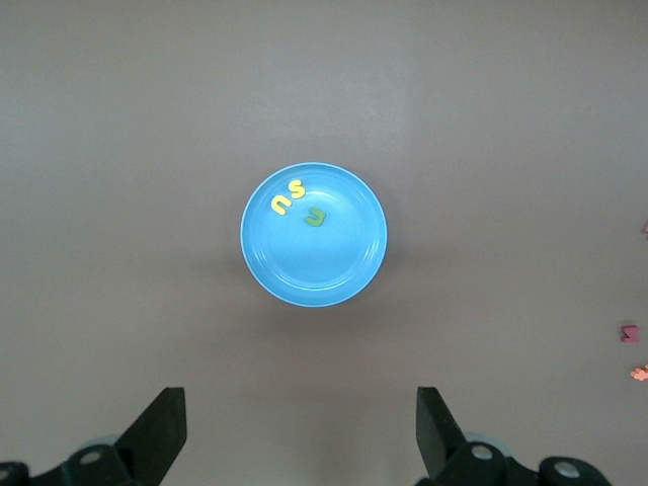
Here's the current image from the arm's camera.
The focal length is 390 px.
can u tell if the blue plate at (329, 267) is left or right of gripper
Right.
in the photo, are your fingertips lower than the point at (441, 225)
Yes.
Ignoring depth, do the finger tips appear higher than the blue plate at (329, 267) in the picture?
No.
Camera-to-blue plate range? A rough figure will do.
0.55m.
